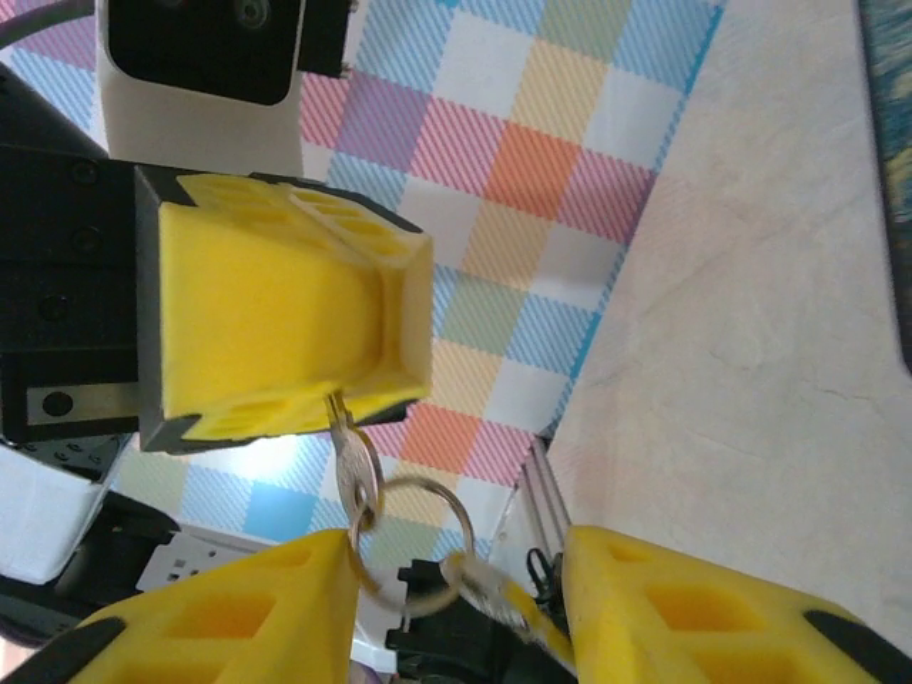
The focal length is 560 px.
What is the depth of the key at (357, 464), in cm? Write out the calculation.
Physical span ≈ 1.9 cm
Edges: (350, 412), (367, 530)
Span in pixels = √((367 − 350)² + (530 − 412)²) = 119 px
Distance = focal length × physical span / span in pixels = 560 × 1.9 / 119 = 8.9 cm
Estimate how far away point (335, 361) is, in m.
0.08
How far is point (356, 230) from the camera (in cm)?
10.6
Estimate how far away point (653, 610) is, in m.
0.06
